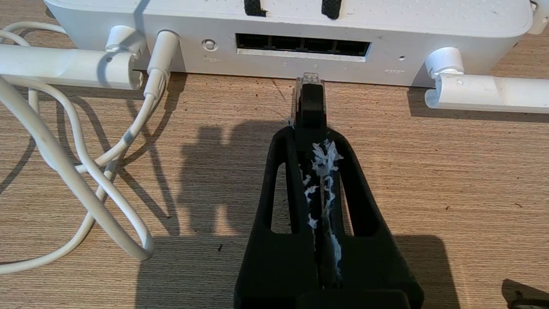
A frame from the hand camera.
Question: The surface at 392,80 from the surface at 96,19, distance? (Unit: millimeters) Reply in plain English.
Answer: Best guess: 126 mm.

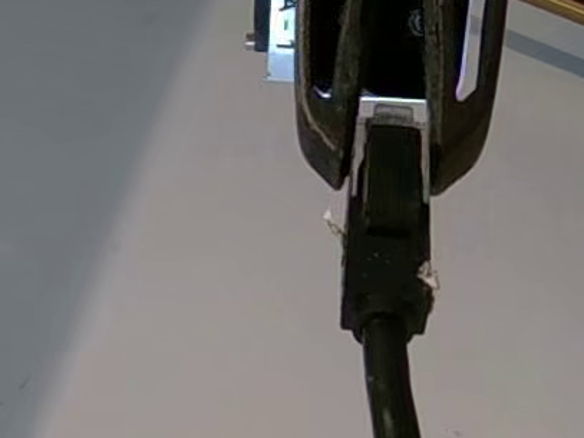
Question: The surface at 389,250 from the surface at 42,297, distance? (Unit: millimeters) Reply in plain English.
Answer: Best guess: 288 mm.

